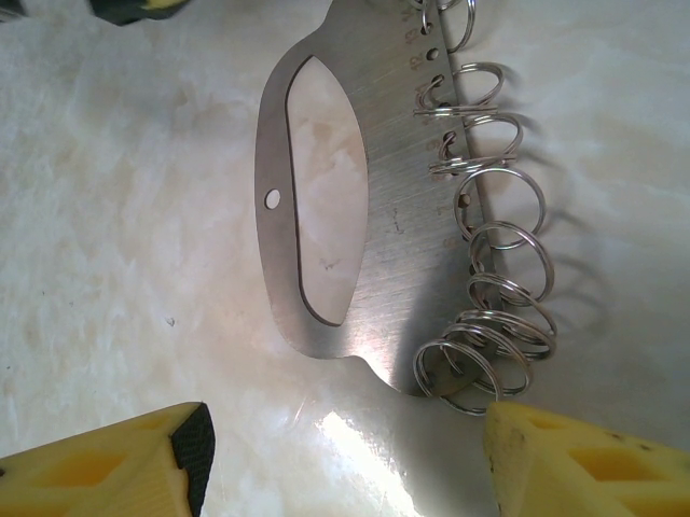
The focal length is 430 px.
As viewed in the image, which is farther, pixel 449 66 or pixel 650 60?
pixel 449 66

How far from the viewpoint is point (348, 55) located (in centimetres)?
15.4

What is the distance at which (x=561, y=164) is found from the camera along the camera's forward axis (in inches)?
4.27

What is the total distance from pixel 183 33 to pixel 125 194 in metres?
0.089

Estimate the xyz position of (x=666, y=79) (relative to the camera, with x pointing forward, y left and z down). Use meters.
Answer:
(0.099, -0.076, -0.044)

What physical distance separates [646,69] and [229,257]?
0.144 metres

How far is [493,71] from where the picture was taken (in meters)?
0.123

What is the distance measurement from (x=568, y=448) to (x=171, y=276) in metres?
0.165

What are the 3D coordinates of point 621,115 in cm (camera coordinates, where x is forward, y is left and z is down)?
(10.3, -6.8, -3.6)

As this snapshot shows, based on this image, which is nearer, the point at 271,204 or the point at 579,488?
the point at 579,488

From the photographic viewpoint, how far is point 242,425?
14.9 centimetres

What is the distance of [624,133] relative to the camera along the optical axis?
102mm

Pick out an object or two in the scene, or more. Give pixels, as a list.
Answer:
- keyring (460, 205)

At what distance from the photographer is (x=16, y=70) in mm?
348

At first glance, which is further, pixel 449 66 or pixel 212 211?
pixel 212 211

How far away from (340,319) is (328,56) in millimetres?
99

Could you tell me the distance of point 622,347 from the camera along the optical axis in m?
0.094

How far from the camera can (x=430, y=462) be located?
0.112m
